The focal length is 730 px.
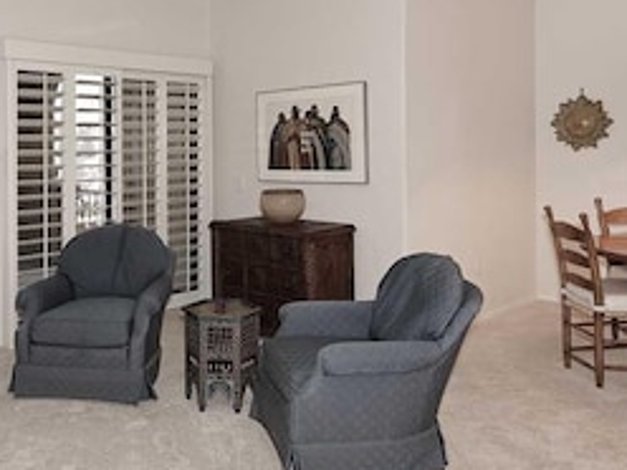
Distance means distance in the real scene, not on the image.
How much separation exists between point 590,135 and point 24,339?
462cm

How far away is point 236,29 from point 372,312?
3.09 meters

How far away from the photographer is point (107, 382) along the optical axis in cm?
384

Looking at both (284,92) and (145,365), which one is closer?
(145,365)

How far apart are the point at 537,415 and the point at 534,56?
3.47m

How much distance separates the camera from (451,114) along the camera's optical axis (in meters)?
5.46

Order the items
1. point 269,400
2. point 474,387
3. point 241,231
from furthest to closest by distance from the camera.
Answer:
point 241,231, point 474,387, point 269,400

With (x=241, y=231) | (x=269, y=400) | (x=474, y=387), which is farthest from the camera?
(x=241, y=231)

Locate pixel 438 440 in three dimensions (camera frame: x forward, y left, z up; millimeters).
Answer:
(3402, -495, -854)

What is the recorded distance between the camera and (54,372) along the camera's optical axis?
384 cm

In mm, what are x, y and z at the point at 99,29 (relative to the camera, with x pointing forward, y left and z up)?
(5214, 1623, 1561)

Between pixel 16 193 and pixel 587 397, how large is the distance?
365cm

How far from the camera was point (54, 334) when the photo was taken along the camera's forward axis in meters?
3.80

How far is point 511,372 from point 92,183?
120 inches

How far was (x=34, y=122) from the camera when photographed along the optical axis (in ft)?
15.8

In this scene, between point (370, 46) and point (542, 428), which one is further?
point (370, 46)

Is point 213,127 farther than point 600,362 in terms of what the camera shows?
Yes

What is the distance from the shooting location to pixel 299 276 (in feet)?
16.5

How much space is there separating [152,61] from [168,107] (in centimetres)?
41

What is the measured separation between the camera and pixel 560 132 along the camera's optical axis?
20.9 feet

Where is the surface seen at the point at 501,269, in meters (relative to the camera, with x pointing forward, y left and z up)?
(6.15, -1.41, -0.22)

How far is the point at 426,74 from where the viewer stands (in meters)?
5.15

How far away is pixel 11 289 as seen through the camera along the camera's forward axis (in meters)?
4.83
